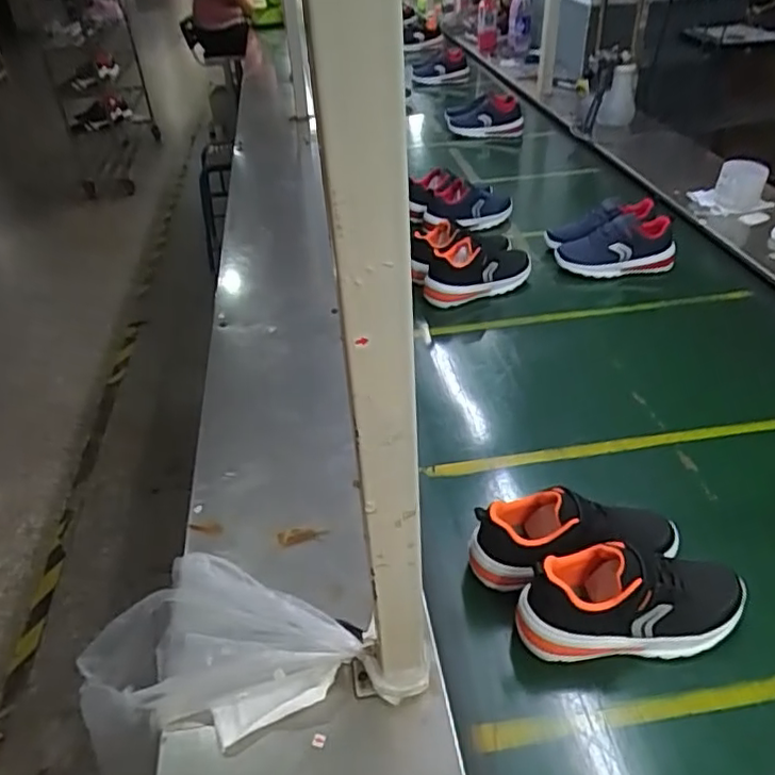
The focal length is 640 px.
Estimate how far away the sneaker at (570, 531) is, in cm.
72.7
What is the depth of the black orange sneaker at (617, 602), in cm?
65.8
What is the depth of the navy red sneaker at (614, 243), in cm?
130.9
